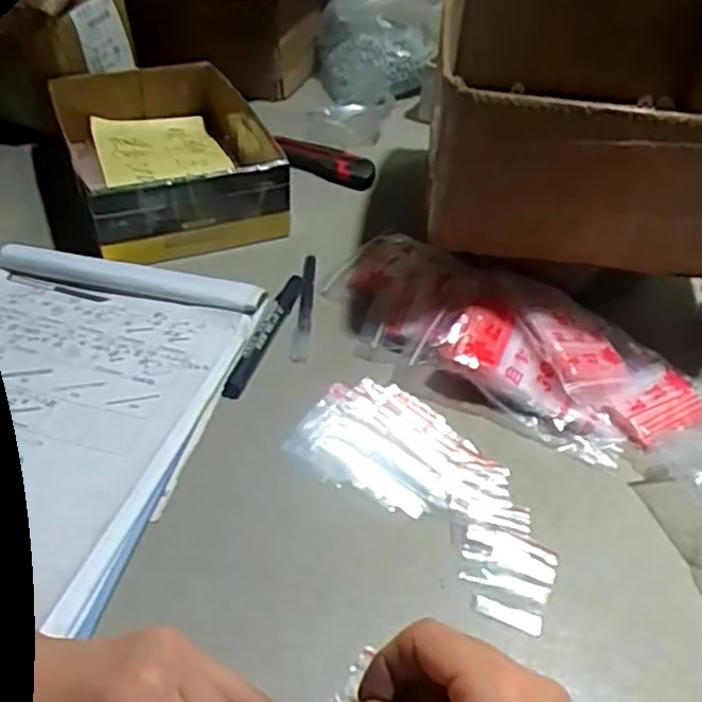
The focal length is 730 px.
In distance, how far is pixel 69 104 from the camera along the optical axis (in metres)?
0.718

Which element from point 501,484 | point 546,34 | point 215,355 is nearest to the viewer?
point 501,484

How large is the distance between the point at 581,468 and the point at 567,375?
0.207ft

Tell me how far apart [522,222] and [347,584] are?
0.927ft

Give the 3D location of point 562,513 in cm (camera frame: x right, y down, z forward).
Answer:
(13.3, 10.3, 45.8)

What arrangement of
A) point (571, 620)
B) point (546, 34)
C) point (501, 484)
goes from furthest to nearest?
point (546, 34) → point (501, 484) → point (571, 620)

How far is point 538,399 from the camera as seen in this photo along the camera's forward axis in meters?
0.507

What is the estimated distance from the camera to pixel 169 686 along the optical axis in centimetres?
28.8

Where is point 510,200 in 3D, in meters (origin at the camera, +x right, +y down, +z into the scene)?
(0.113, -0.106, 0.515)

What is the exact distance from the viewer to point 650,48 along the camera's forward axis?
697mm

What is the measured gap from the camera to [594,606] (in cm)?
41.0

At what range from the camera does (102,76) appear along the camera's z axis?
2.367ft

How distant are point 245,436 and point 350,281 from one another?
7.33 inches

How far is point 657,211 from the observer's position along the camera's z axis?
0.494 metres

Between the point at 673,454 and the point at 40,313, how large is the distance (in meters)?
0.466

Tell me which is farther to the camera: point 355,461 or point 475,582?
point 355,461

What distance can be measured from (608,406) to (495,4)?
0.372m

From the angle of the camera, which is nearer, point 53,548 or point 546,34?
point 53,548

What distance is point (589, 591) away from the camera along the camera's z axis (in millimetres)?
416

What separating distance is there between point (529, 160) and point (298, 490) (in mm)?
265

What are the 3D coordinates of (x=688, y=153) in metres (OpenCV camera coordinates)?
(0.213, -0.125, 0.458)

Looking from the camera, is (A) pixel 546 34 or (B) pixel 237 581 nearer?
(B) pixel 237 581

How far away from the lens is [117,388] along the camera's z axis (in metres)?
0.503
